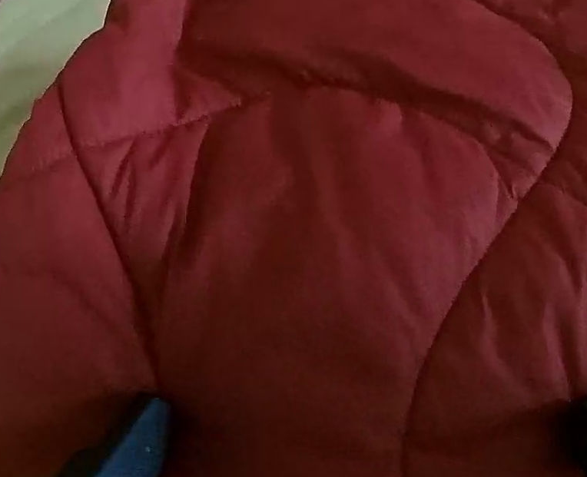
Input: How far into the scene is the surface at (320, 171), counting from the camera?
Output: 121 millimeters
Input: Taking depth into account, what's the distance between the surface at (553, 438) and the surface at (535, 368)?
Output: 17 millimeters
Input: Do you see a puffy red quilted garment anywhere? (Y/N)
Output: Y
